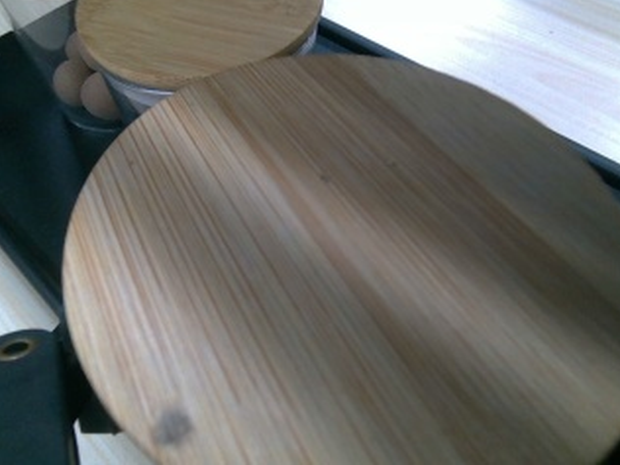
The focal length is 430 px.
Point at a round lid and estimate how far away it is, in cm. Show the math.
Location: (163, 38)
Edges: (85, 42), (303, 42)
Size in pixels = 303 - 85 = 218 px
Real size: about 5.5 cm
Depth = focal length * real size / size in pixels = 430 * 5.5 / 218 = 10.8 cm
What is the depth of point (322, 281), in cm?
6.1
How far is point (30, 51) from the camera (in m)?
0.177
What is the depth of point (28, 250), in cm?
17.5
